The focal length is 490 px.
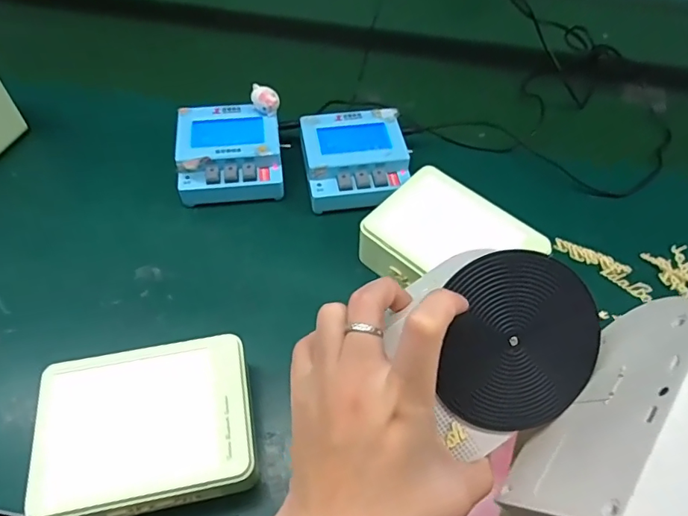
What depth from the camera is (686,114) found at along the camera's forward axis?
0.604 m

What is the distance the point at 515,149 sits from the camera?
54.5 cm

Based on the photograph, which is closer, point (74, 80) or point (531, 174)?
point (531, 174)

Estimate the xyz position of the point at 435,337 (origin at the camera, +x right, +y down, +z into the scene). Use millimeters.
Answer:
(39, 34, 210)

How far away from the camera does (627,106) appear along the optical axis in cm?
58.8

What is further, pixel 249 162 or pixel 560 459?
pixel 249 162

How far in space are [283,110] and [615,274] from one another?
0.415 meters

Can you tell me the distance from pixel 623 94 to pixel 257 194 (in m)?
0.464

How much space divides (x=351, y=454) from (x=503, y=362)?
99 mm

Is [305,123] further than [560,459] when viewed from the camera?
Yes

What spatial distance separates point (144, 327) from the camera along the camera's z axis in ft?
1.392

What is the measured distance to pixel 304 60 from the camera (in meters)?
0.664

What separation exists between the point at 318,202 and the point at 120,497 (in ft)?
0.964

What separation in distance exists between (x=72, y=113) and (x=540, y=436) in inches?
23.20

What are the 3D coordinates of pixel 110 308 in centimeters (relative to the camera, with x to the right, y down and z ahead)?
(-20.8, 4.5, 43.4)

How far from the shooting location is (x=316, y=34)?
27.67 inches

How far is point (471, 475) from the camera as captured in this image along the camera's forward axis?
0.249 m

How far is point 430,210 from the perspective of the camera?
438 mm

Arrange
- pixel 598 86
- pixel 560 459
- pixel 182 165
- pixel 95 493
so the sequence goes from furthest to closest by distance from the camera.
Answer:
pixel 598 86 → pixel 182 165 → pixel 95 493 → pixel 560 459

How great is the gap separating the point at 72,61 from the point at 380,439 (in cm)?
67.3

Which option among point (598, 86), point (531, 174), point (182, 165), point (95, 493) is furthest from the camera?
point (598, 86)

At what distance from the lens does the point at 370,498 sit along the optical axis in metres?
0.219

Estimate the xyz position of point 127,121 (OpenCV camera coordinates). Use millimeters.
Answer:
(-249, -158, 564)
